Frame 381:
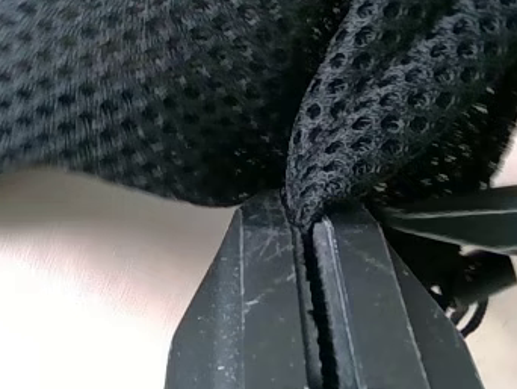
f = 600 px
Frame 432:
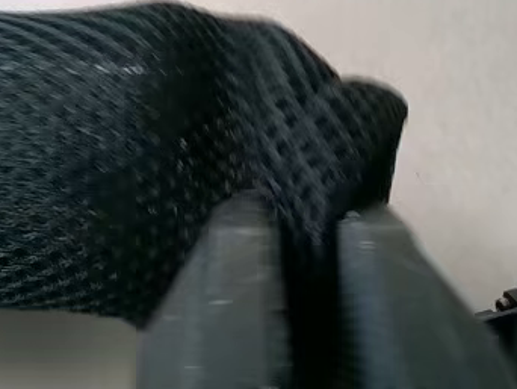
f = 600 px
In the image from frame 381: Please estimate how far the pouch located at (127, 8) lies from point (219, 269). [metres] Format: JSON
{"value_m": 0.040}

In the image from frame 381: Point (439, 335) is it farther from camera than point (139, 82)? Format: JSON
{"value": false}

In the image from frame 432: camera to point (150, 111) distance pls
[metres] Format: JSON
{"value_m": 0.103}

